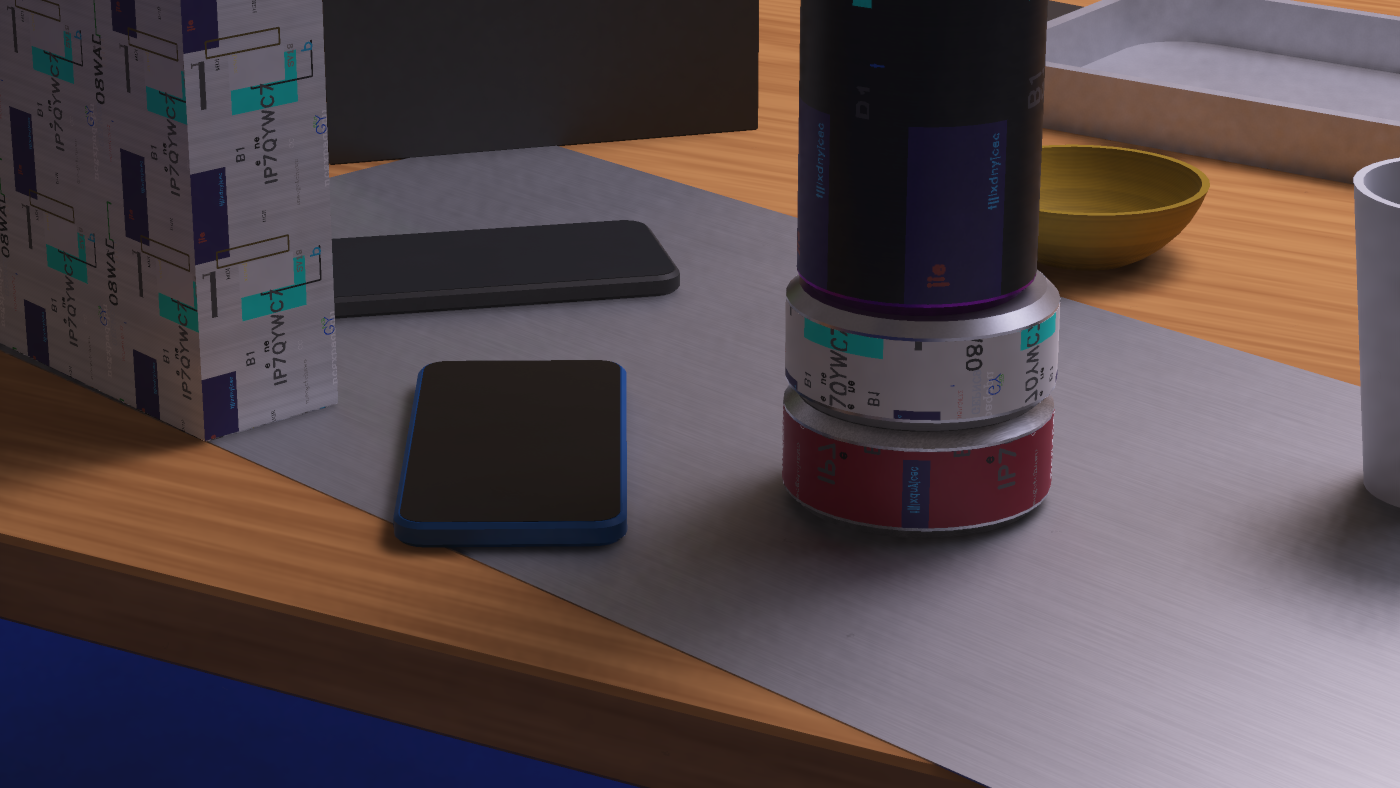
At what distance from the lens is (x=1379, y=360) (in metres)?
0.99

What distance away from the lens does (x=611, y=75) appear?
54.40 inches

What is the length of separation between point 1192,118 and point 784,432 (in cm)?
43.3

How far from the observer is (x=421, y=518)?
3.185ft

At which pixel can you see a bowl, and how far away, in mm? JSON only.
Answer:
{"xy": [1112, 192], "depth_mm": 1273}

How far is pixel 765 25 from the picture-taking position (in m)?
1.59

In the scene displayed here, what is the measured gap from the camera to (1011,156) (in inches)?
37.31

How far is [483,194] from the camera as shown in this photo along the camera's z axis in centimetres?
131.7

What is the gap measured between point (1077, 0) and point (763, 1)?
0.530 ft

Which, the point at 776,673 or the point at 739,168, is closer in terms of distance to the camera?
the point at 776,673

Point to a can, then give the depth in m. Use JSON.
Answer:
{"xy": [923, 360], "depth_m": 0.954}

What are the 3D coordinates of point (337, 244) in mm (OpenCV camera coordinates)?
(-139, -57, 1226)

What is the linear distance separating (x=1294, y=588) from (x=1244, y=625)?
0.106 ft

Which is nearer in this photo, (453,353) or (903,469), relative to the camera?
(903,469)

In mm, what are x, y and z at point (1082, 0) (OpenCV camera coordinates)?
(197, -202, 1643)

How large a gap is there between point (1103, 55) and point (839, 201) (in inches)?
23.45

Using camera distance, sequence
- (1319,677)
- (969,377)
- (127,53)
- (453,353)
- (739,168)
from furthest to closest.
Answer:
(739,168)
(453,353)
(127,53)
(969,377)
(1319,677)

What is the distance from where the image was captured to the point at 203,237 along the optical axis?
103.0 cm

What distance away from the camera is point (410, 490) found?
0.99m
